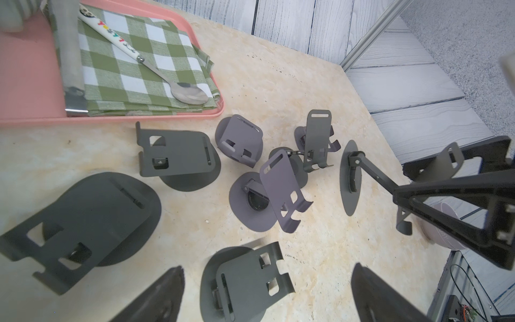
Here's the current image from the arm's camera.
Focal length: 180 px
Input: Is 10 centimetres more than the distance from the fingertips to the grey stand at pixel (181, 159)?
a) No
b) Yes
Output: a
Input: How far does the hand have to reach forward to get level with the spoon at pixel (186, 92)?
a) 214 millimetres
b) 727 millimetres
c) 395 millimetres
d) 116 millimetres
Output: a
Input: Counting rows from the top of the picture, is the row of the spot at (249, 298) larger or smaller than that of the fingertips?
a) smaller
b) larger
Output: b
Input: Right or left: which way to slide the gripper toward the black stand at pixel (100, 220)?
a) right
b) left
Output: b
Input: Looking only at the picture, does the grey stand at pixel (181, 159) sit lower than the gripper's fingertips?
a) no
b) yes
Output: a
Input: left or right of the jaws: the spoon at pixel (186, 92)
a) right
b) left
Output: b
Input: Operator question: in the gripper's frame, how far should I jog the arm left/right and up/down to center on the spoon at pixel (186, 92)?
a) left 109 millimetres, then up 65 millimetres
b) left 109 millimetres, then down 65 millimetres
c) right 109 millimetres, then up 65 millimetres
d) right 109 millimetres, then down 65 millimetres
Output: a
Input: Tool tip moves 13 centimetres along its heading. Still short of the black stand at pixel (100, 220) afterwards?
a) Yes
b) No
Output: b
